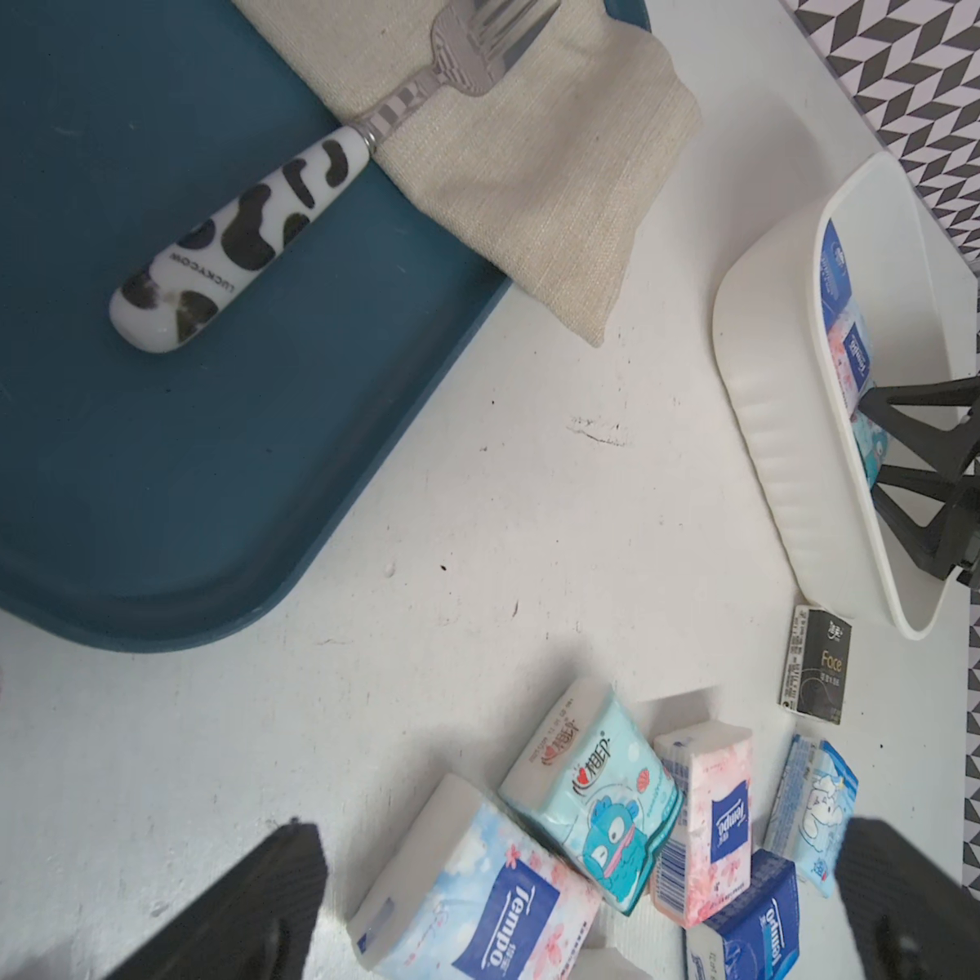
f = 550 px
In the direction the gripper is pointing, how far off is the beige cloth @ column 537, row 168?
Answer: To be level with the beige cloth @ column 537, row 168, the gripper must still advance 16.6 cm.
Report fingertip-to-fork @ column 173, row 297 range.
Answer: Measured at the fingertips, my distance to the fork @ column 173, row 297 is 13.9 cm.
In the end effector frame, what up/down move lines me up with the beige cloth @ column 537, row 168?
Answer: The up/down move of the end effector in its own frame that lines it up with the beige cloth @ column 537, row 168 is 10.3 cm up.
How far must I translate sideways so my jaws align with the beige cloth @ column 537, row 168?
Answer: Measured left/right from the fingertips, the beige cloth @ column 537, row 168 sits 0.2 cm to the left.
